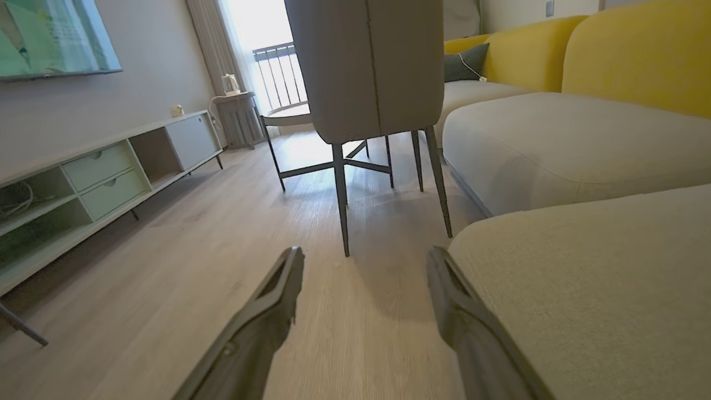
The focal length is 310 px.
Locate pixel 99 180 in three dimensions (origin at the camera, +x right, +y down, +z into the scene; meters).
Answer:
(-1.301, -0.097, 1.553)

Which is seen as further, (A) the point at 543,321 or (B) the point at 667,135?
(B) the point at 667,135

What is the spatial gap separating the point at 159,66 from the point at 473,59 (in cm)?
264.0

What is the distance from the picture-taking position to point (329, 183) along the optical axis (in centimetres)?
185.4

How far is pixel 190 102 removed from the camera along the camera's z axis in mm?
3035

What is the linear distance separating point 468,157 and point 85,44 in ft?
8.166

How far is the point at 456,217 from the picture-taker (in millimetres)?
1200

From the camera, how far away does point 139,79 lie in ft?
8.017

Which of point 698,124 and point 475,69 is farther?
point 475,69

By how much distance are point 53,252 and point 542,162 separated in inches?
72.97

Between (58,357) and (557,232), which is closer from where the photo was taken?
(557,232)

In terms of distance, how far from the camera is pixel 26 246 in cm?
140.0

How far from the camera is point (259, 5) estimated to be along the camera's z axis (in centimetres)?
331.5

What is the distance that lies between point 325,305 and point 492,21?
10.742 ft

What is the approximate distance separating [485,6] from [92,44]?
3410 millimetres

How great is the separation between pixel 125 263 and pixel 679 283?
1.842m

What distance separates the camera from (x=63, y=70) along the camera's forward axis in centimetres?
180.4

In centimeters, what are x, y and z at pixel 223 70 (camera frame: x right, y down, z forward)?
(-144.6, -143.0, 339.3)

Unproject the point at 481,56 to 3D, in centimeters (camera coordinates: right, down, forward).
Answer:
(93.2, -106.1, 223.4)

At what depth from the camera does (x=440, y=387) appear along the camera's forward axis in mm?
605

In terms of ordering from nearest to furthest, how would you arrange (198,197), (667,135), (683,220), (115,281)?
(683,220) < (667,135) < (115,281) < (198,197)

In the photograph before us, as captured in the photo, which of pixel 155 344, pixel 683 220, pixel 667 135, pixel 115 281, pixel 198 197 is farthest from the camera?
pixel 198 197

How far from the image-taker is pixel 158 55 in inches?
106.13
